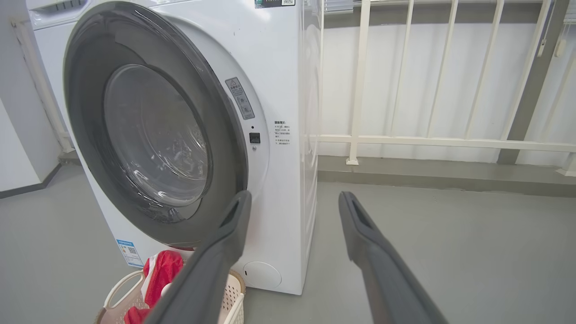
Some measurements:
Depth reading at the point at (500, 139) in cm?
~120.6 cm.
Depth to the point at (520, 106), please. Answer in cm.
~112.7 cm.
The point at (389, 172): less than 80 cm from camera? Answer yes or no.
No.
How far from the point at (173, 240) is the point at (208, 97) in cm?
~36.8 cm.
What is the distance between the camera and the point at (190, 236) in cm?
~52.5 cm.
